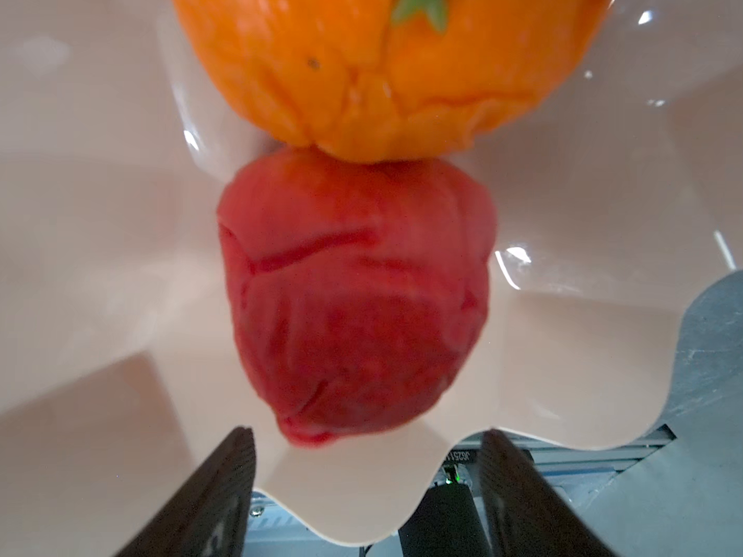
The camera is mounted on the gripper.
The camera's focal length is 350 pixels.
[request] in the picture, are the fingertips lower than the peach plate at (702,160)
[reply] yes
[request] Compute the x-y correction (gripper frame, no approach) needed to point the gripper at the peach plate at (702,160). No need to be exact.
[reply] 9 centimetres to the right, 6 centimetres up
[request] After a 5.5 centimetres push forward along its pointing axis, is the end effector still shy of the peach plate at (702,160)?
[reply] no
